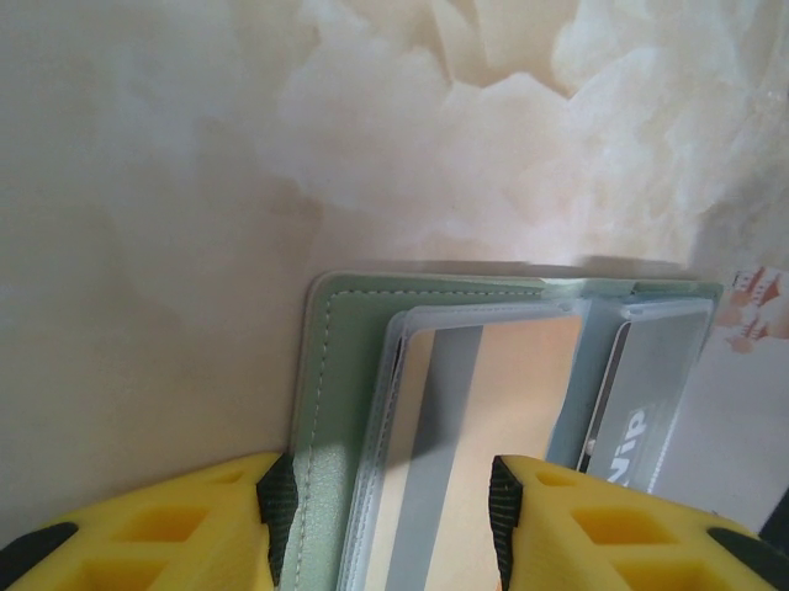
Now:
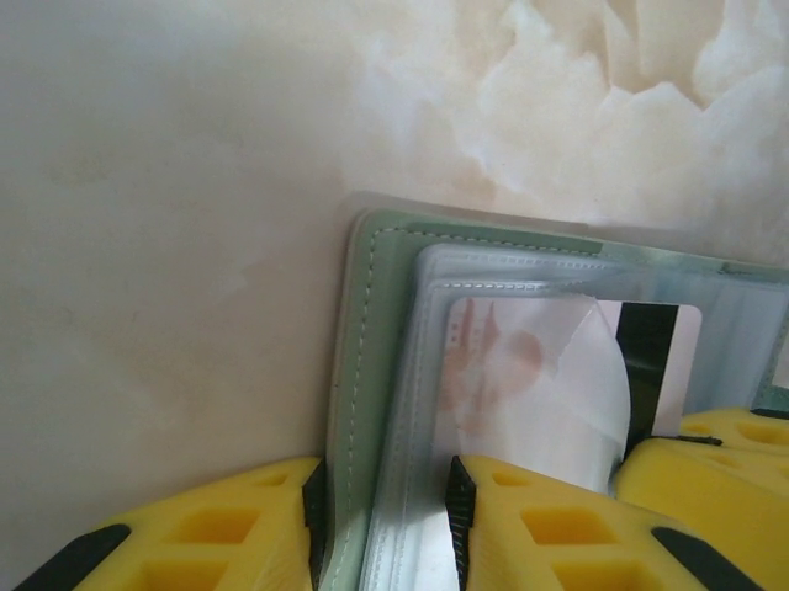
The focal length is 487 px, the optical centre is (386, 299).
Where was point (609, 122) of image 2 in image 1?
[457, 121]
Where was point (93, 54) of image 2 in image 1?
out of view
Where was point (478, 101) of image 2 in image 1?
[282, 112]
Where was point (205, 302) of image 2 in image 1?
out of view
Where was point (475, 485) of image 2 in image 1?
on the gripper
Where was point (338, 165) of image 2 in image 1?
[101, 204]
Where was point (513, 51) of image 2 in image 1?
[319, 50]
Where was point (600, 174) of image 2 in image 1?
[454, 178]
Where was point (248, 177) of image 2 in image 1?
out of view
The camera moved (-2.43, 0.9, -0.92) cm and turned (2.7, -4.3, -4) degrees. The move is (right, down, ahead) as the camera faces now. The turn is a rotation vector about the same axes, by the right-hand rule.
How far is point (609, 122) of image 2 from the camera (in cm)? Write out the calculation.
Same point in image 1: (457, 121)
Lens distortion: small
Without the rotation = (457, 121) rotated by (-2.7, 4.3, 4) degrees = (505, 151)
Shift in x = 505 - 609 = -104 px
Pixels from centre = 505 - 386 = 119 px
Depth = (focal length · move right - pixels from centre · move ahead) / shift = (487 · (-2.43) - 119 · (-0.92)) / (-104) = (-1183.41 - (-109.48)) / (-104) = -1073.93 / (-104) = 10.3 cm
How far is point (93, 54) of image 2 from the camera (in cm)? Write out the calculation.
Same point in image 1: out of view, so can't triangulate
Estimated depth ≈ 5.7 cm
